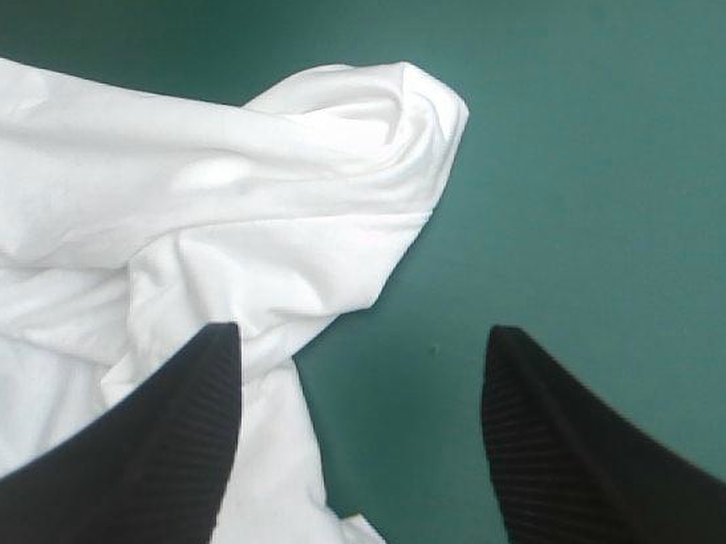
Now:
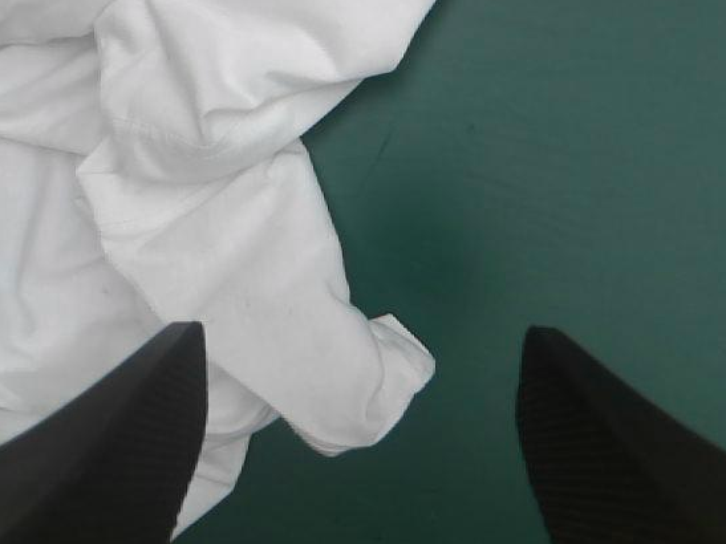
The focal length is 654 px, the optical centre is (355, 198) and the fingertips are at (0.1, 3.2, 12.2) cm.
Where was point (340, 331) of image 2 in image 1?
[316, 532]
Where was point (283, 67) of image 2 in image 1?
[281, 304]
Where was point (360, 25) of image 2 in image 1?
[344, 272]
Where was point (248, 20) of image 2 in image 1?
[255, 265]
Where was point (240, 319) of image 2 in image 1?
[231, 520]
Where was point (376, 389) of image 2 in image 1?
out of view
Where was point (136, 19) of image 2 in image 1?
[164, 260]
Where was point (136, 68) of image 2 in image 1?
[160, 299]
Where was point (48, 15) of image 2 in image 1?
[91, 251]
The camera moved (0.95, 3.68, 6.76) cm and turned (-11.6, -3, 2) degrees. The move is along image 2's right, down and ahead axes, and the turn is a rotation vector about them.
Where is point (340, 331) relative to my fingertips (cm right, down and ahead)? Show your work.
Match in image 1: (316, 532)
Lens distortion: small
Without the rotation = (316, 532) rotated by (11.6, 3, -2) degrees = (361, 379)
Disparity in y = 379 - 331 = 48 px
Pixels from centre = 379 - 198 = 181 px
Depth = (focal length · move down - pixels from centre · move ahead) / disparity = (654 · 3.68 - 181 · 6.76) / 48 = (2406.72 - 1223.56) / 48 = 1183.16 / 48 = 24.6 cm
Right of the camera = (x - centre x) · depth / focal length = (340 - 355) · 24.6 / 654 = -0.6 cm
Down from the camera = (y - centre y) · depth / focal length = (331 - 198) · 24.6 / 654 = 5.0 cm
From the fingertips = (right, down, depth) - fingertips = (-0.6, 5.0, 24.6) - (0.1, 3.2, 12.2) = (-0.7, 1.8, 12.4) cm
Between the fingers? no
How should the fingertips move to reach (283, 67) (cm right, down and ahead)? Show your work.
Match in image 1: (281, 304)
Lens distortion: small
Without the rotation = (281, 304) rotated by (11.6, 3, -2) degrees = (318, 172)
Disparity in y = 172 - 67 = 105 px
Pixels from centre = 172 - 198 = -26 px
Depth = (focal length · move down - pixels from centre · move ahead) / disparity = (654 · 3.68 - (-26) · 6.76) / 105 = (2406.72 - (-175.76)) / 105 = 2582.48 / 105 = 24.6 cm
Right of the camera = (x - centre x) · depth / focal length = (283 - 355) · 24.6 / 654 = -2.7 cm
Down from the camera = (y - centre y) · depth / focal length = (67 - 198) · 24.6 / 654 = -4.9 cm
From the fingertips = (right, down, depth) - fingertips = (-2.7, -4.9, 24.6) - (0.1, 3.2, 12.2) = (-2.8, -8.1, 12.4) cm
Between the fingers? no
